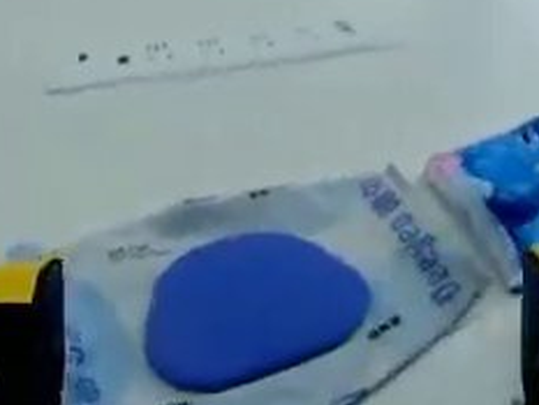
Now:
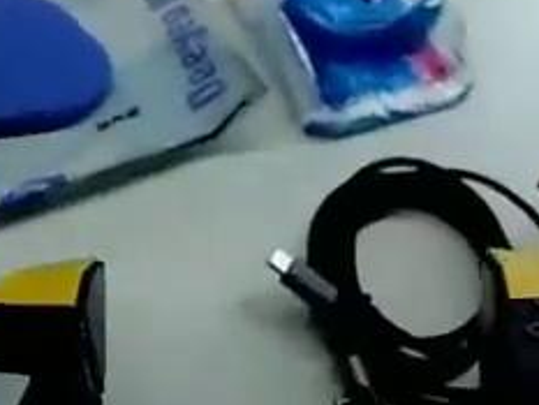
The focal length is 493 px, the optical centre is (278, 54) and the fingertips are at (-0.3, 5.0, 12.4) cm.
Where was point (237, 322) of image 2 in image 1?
out of view
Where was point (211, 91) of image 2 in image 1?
[449, 290]
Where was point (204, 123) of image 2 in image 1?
[449, 316]
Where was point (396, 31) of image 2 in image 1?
out of view
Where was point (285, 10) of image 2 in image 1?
[487, 201]
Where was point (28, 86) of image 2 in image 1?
[306, 319]
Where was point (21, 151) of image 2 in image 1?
[317, 372]
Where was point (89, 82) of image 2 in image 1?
[353, 304]
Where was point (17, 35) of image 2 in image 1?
[278, 275]
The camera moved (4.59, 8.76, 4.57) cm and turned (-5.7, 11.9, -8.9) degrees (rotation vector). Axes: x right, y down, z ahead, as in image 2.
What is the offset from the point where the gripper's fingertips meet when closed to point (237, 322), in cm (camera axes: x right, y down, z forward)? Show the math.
In image 1: out of view, so can't triangulate
Depth ≈ 13.8 cm
Right of the camera ≈ -1.3 cm
Down from the camera ≈ 8.4 cm
From the fingertips = (right, down, depth) - fingertips = (-1.3, 8.4, 13.8) - (-0.3, 5.0, 12.4) = (-1.0, 3.4, 1.4) cm
Would the fingertips close on that exact spot? no
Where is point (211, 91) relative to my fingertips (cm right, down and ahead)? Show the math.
In image 1: (449, 290)
Lens distortion: too large to triangulate
Depth ≈ 19.1 cm
Right of the camera = (x - centre x) × depth / focal length = (211 - 278) × 19.1 / 493 = -2.6 cm
Down from the camera = (y - centre y) × depth / focal length = (91 - 54) × 19.1 / 493 = 1.4 cm
From the fingertips = (right, down, depth) - fingertips = (-2.6, 1.4, 19.1) - (-0.3, 5.0, 12.4) = (-2.3, -3.6, 6.7) cm
Would the fingertips close on that exact spot? no
